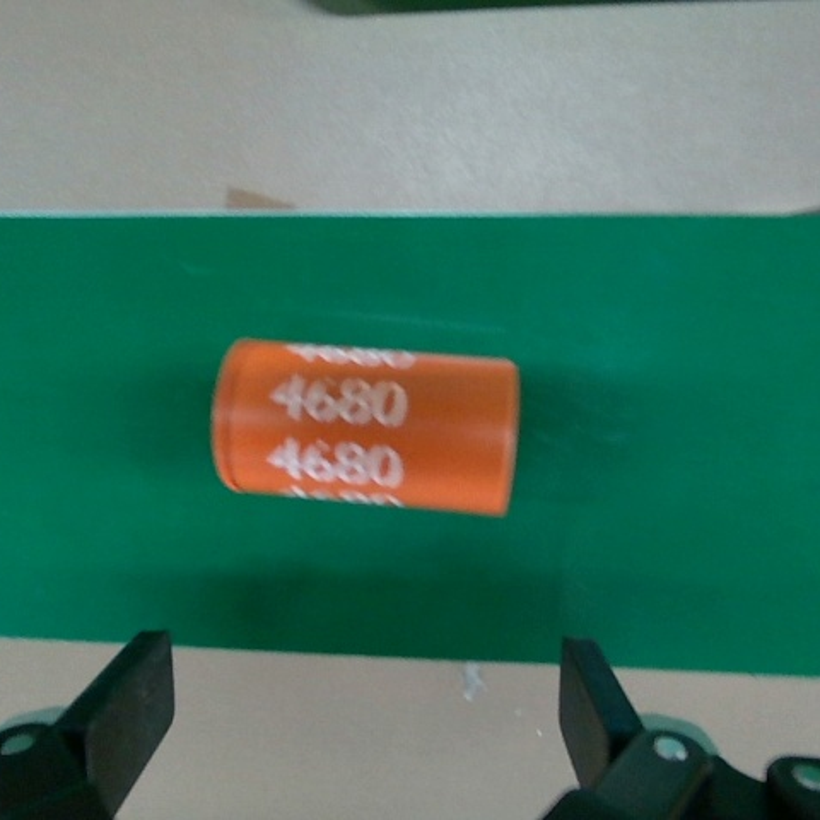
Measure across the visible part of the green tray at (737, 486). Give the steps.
Real span ≈ 14.5 cm
Opposite edges: (411, 655), (412, 217)
Span in the image = √((412 - 411)² + (655 - 217)²) = 438 px
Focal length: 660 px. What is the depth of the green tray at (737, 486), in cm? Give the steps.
Distance from the camera = focal length × real span / span in the image = 660 × 14.5 / 438 = 21.8 cm
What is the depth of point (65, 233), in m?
0.21
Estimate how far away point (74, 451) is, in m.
0.22
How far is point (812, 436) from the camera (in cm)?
20.4
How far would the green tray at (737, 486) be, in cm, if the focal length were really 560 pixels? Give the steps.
Distance from the camera = focal length × real span / span in the image = 560 × 14.5 / 438 = 18.5 cm
